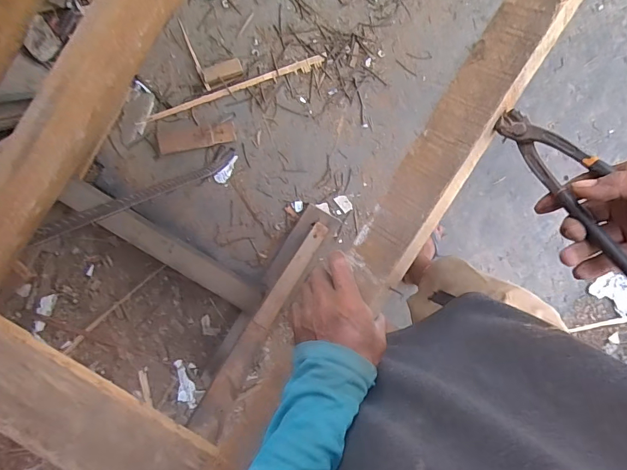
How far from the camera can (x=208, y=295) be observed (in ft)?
4.10

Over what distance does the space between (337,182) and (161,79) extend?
579mm

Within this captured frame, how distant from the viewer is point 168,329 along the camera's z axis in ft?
4.26

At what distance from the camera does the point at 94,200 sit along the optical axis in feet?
3.98

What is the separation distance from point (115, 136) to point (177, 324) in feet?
1.93

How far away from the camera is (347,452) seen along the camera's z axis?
378mm

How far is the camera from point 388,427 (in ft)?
1.12

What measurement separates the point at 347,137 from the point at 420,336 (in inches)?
31.01

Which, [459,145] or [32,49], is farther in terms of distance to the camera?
[32,49]

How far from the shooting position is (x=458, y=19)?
3.755ft

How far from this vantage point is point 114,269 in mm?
1302

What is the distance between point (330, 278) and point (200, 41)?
991 millimetres

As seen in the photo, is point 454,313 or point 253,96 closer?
point 454,313

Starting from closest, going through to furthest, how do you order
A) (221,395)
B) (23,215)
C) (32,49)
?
(23,215), (221,395), (32,49)

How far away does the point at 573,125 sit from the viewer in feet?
3.87

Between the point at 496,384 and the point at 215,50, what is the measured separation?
3.701 feet

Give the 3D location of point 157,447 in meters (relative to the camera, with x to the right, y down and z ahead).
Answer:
(-0.199, 0.275, 0.540)

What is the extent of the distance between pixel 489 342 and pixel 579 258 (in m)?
0.14

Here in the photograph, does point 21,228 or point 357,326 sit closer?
point 357,326

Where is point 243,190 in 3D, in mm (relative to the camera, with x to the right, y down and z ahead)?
(-202, -131, 1211)

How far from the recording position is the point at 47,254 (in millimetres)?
1272

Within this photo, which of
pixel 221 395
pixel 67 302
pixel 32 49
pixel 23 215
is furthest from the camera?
pixel 67 302

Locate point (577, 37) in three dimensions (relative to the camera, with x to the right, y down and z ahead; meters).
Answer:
(0.774, -0.581, 1.154)
